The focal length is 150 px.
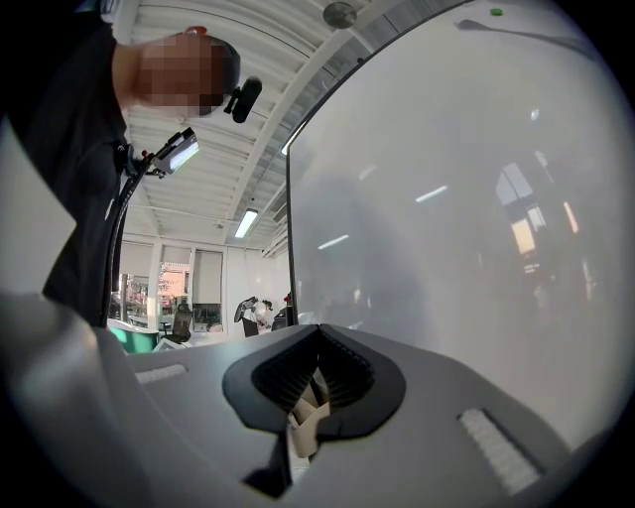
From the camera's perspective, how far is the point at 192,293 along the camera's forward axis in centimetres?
330.0

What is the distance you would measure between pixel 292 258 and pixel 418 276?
29.1 centimetres

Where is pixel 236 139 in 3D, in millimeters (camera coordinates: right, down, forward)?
(-1001, -1352, 1422)

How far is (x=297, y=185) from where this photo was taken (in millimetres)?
409

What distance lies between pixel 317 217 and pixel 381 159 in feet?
0.562

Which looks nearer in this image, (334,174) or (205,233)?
(334,174)

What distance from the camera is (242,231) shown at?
9.912 ft

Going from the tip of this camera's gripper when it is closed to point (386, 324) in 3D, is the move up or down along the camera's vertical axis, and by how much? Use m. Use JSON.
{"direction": "down", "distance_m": 0.045}

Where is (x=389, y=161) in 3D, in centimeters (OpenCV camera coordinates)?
(10.6, -13.7, 19.5)

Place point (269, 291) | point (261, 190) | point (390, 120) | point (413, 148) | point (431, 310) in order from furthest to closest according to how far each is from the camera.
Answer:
point (269, 291) > point (261, 190) > point (390, 120) > point (413, 148) > point (431, 310)

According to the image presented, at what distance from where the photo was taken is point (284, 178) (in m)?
2.201

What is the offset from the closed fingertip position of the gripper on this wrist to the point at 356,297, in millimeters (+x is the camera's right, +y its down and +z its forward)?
(64, 17, 114)

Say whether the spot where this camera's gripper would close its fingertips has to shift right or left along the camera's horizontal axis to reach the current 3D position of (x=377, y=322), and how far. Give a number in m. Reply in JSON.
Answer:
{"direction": "right", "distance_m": 0.087}

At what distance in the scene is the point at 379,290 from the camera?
193mm

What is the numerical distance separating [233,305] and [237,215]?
256.5 centimetres

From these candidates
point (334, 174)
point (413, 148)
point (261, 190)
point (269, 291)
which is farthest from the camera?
point (269, 291)

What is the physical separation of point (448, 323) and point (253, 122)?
6.841 ft

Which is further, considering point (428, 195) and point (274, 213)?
point (274, 213)

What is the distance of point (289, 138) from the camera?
1.240 meters

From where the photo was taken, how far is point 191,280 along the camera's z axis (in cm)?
330.8

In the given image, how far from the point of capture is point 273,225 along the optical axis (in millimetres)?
3534

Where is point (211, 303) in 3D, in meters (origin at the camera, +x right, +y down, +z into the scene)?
(-3.017, 1.453, 3.546)

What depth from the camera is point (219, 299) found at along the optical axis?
369.8 centimetres

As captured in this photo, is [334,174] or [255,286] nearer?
[334,174]

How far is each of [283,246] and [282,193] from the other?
188.7 centimetres

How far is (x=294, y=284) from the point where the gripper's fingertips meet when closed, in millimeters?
261

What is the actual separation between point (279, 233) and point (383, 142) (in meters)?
3.689
